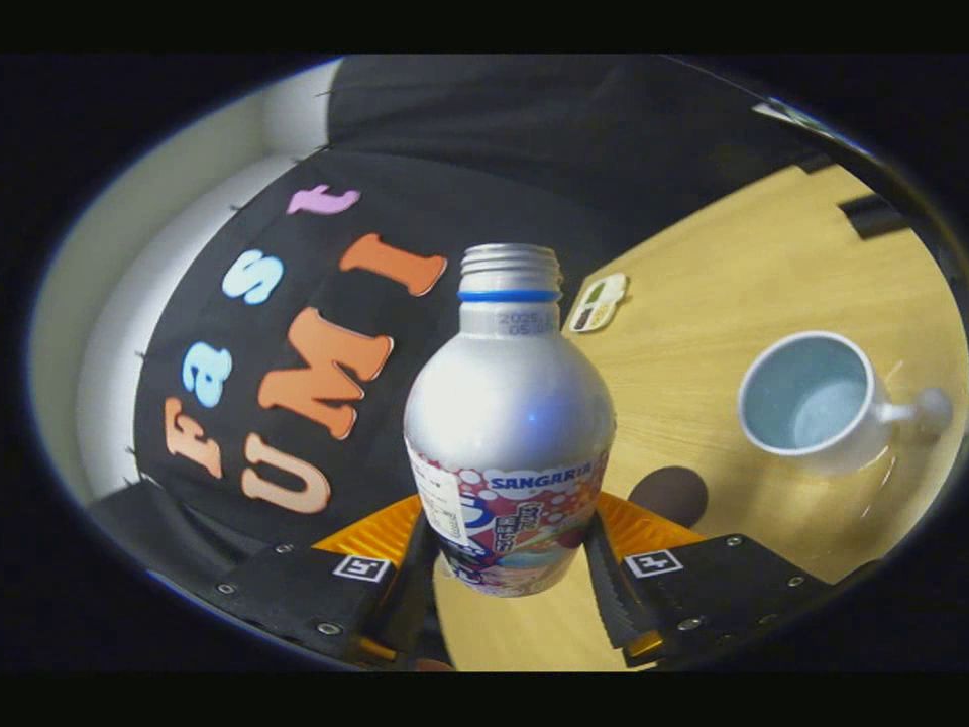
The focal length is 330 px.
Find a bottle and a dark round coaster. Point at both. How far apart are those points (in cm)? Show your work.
Bottle: pixel (509, 415), depth: about 7.4 cm
Dark round coaster: pixel (670, 491), depth: about 20.3 cm
Gap across the image: about 15.1 cm
Depth gap = 20.3 - 7.4 = 12.9 cm
Distance = sqrt(gap across the image^2 + depth gap^2) = sqrt(15.1^2 + 12.9^2) = 19.9 cm
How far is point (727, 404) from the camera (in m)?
0.19
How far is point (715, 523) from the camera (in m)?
0.15
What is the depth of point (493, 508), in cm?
8.1
